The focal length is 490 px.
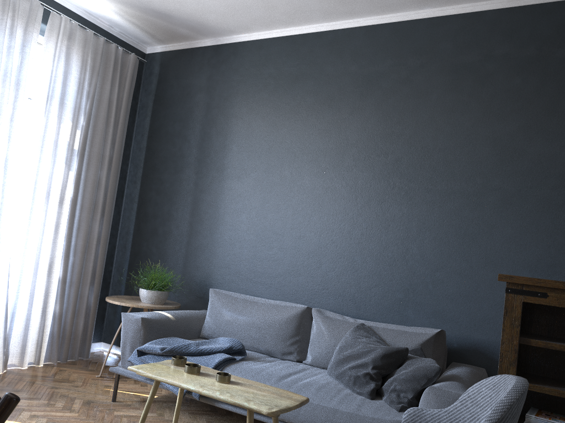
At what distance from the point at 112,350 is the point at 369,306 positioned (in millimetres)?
2562

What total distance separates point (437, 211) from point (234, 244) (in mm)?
1664

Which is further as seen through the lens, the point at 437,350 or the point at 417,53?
the point at 417,53

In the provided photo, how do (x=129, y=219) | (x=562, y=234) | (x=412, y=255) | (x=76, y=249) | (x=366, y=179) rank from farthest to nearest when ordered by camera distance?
(x=129, y=219), (x=76, y=249), (x=366, y=179), (x=412, y=255), (x=562, y=234)

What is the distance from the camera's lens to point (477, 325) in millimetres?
3099

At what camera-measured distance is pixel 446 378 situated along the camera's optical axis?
2.59 meters

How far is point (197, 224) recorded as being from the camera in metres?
4.30

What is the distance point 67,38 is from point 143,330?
7.98ft

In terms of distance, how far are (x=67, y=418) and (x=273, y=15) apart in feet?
10.5

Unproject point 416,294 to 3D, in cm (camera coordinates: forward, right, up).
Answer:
(331, 91, -51)

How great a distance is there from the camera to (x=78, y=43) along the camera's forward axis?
4027 mm

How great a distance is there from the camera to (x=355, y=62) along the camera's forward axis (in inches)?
148

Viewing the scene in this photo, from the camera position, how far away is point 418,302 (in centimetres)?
329

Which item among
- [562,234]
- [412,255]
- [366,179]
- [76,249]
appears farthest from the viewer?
[76,249]

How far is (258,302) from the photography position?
3566 mm

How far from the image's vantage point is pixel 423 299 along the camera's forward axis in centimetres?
328

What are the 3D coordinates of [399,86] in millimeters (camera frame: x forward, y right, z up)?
(3557, 848, 969)

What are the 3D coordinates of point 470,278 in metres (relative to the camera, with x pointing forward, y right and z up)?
(3.15, 1.21, -0.38)

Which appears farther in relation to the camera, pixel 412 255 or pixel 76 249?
pixel 76 249

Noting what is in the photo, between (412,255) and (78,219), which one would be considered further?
(78,219)

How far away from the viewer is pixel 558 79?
3055 mm

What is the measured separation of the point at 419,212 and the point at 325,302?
947 mm

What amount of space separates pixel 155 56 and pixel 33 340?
2833mm
